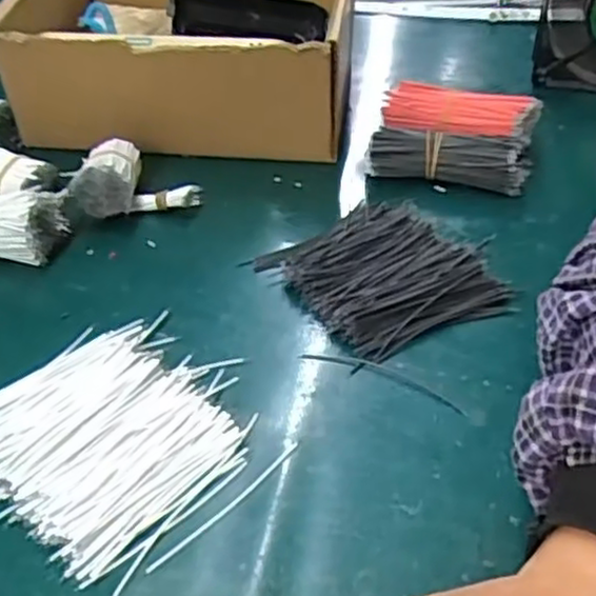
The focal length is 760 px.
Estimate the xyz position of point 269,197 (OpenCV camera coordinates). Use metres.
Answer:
(-0.018, -0.061, 0.458)

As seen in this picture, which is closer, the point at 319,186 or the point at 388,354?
the point at 388,354

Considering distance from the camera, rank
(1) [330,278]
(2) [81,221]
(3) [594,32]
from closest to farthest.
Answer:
(1) [330,278] → (2) [81,221] → (3) [594,32]

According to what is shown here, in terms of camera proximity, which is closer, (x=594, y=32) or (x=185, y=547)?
(x=185, y=547)

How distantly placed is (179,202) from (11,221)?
9.7 centimetres

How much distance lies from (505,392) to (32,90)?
33.6cm

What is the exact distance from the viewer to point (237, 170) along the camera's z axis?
48.7 cm

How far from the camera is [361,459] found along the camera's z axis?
320 millimetres

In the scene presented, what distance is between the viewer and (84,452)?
0.315 meters

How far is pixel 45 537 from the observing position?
0.950 feet

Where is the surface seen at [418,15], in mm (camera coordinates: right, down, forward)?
(101, -238, 637)

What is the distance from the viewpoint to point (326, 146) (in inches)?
18.88

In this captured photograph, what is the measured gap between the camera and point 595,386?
25.9 centimetres

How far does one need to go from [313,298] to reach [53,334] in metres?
0.132

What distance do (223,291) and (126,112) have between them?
147 millimetres

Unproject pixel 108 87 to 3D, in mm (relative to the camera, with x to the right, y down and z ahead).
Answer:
(-115, -128, 457)

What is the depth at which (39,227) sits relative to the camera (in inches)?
16.05

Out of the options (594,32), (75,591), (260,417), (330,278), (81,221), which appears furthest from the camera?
(594,32)

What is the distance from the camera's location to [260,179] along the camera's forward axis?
476 mm

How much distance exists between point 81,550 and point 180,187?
0.744ft

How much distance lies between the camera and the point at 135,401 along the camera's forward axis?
33.4 cm

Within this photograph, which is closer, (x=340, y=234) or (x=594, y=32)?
(x=340, y=234)

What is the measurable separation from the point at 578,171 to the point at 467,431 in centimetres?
31.8
